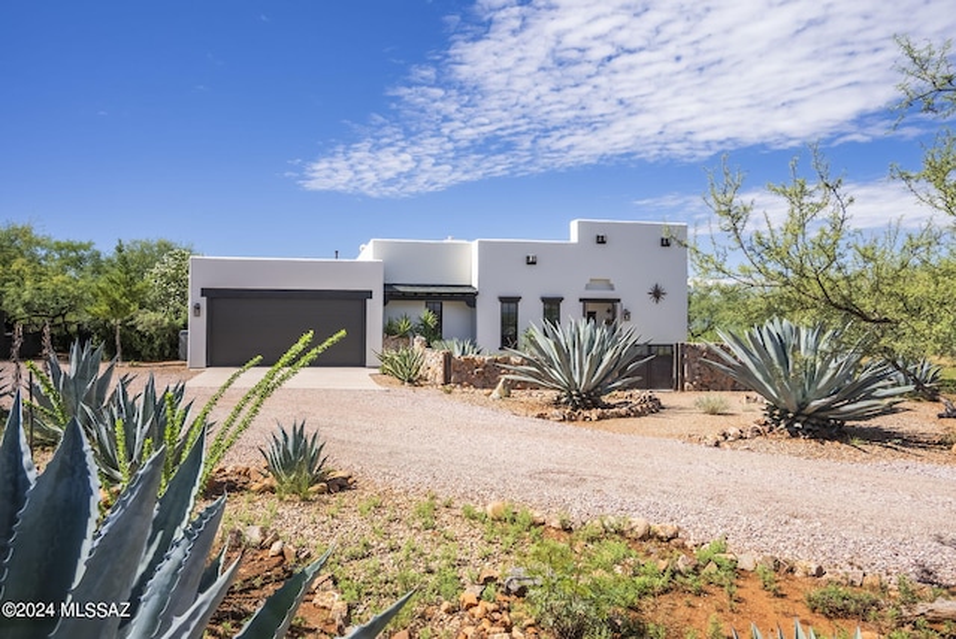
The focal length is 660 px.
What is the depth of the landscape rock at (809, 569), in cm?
444.9
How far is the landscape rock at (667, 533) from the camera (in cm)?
502.7
